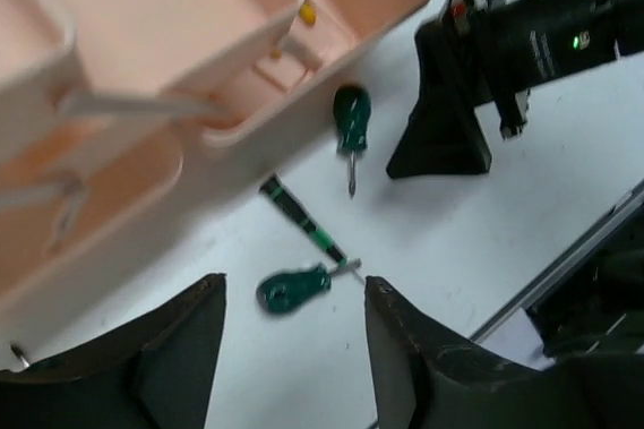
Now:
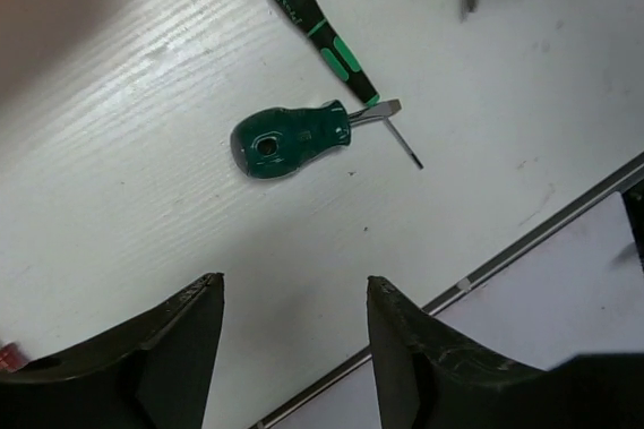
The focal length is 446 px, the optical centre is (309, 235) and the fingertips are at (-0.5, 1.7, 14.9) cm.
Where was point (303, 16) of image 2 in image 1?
[297, 217]
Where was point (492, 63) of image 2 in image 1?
[416, 232]
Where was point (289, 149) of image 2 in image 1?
[293, 294]
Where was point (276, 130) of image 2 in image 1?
[284, 283]
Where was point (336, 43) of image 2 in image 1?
[318, 230]
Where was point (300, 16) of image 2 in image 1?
[295, 217]
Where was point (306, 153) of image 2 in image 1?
[303, 296]
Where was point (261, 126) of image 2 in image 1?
[274, 281]
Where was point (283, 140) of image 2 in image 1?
[289, 289]
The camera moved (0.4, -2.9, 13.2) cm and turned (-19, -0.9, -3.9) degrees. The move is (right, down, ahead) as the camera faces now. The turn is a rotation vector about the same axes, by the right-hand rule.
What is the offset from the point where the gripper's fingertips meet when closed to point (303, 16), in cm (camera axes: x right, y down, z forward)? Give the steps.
Same point in image 1: (297, 217)
Lens distortion: small
Corrected for the turn = (297, 217) rotated by (19, 0.9, 3.9) degrees = (310, 61)
Parallax in y = 61 - 16 = 45 px
Pixels from centre = 61 - 235 = -174 px
Depth = (focal length * move down - pixels from centre * move ahead) / parallax = (446 * (-2.9) - (-174) * 13.2) / 45 = (-1293.4 - (-2296.8)) / 45 = 1003.4 / 45 = 22.3 cm
Right of the camera = (x - centre x) * depth / focal length = (303 - 309) * 22.3 / 446 = -0.3 cm
Down from the camera = (y - centre y) * depth / focal length = (16 - 235) * 22.3 / 446 = -10.9 cm
Offset = (right, down, depth) - fingertips = (-0.3, -10.9, 22.3) - (-0.5, 1.7, 14.9) = (0.2, -12.6, 7.4) cm
Between the fingers? no
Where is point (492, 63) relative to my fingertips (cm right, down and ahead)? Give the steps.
Same point in image 1: (416, 232)
Lens distortion: small
Corrected for the turn = (416, 232) rotated by (19, 0.9, 3.9) degrees = (435, 86)
Parallax in x = 435 - 492 = -57 px
Pixels from centre = 435 - 309 = 126 px
Depth = (focal length * move right - pixels from centre * move ahead) / parallax = (446 * 0.4 - 126 * 13.2) / (-57) = (178.4 - 1663.2) / (-57) = -1484.8 / (-57) = 26.0 cm
Right of the camera ≈ 10.8 cm
Down from the camera ≈ -10.1 cm
Offset = (right, down, depth) - fingertips = (10.8, -10.1, 26.0) - (-0.5, 1.7, 14.9) = (11.3, -11.8, 11.1) cm
Between the fingers? no
